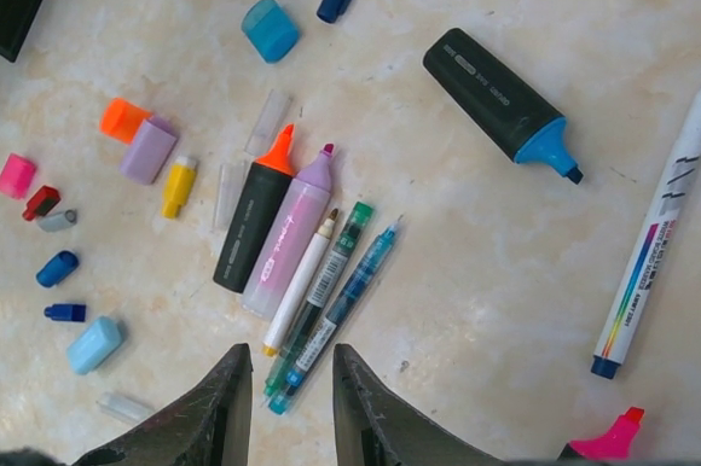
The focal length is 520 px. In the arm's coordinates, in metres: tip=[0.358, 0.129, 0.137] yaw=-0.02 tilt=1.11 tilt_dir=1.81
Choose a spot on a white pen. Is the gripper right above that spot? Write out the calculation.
White pen: pixel (682, 163)
Spot straight below the gripper: (412, 365)
Gap right in the image ≈ 0.117 m
Gap up in the image ≈ 0.078 m
Image right, in the arm's axes = (cos(yaw), sin(yaw)) = (cos(-0.02), sin(-0.02)) = (1.000, -0.020)
Image up, in the arm's axes = (-sin(yaw), cos(yaw)) = (0.020, 1.000)
Move = gap right × image right + gap up × image up = 0.117 × (1.000, -0.020) + 0.078 × (0.020, 1.000) = (0.119, 0.076) m
New position = tip + move = (0.358, 0.129) + (0.119, 0.076) = (0.477, 0.205) m
Distance to move = √(0.119² + 0.076²) = 0.141 m
Lined up (within 0.02 m)? 0.141 ≥ 0.02, so no
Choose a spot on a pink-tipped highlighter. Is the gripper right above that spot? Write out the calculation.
Pink-tipped highlighter: pixel (607, 447)
Spot straight below the gripper: (412, 365)
Gap right in the image ≈ 0.081 m
Gap up in the image ≈ -0.033 m
Image right, in the arm's axes = (cos(yaw), sin(yaw)) = (cos(-0.02), sin(-0.02)) = (1.000, -0.020)
Image up, in the arm's axes = (-sin(yaw), cos(yaw)) = (0.020, 1.000)
Move = gap right × image right + gap up × image up = 0.081 × (1.000, -0.020) + (-0.033) × (0.020, 1.000) = (0.080, -0.035) m
New position = tip + move = (0.358, 0.129) + (0.080, -0.035) = (0.438, 0.094) m
Distance to move = √(0.080² + (-0.035)²) = 0.087 m
Lined up (within 0.02 m)? 0.087 ≥ 0.02, so no
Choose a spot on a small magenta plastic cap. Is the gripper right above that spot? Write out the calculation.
Small magenta plastic cap: pixel (19, 169)
Spot straight below the gripper: (412, 365)
Gap right in the image ≈ -0.314 m
Gap up in the image ≈ 0.159 m
Image right, in the arm's axes = (cos(yaw), sin(yaw)) = (cos(-0.02), sin(-0.02)) = (1.000, -0.020)
Image up, in the arm's axes = (-sin(yaw), cos(yaw)) = (0.020, 1.000)
Move = gap right × image right + gap up × image up = -0.314 × (1.000, -0.020) + 0.159 × (0.020, 1.000) = (-0.311, 0.165) m
New position = tip + move = (0.358, 0.129) + (-0.311, 0.165) = (0.047, 0.294) m
Distance to move = √((-0.311)² + 0.165²) = 0.352 m
Lined up (within 0.02 m)? 0.352 ≥ 0.02, so no
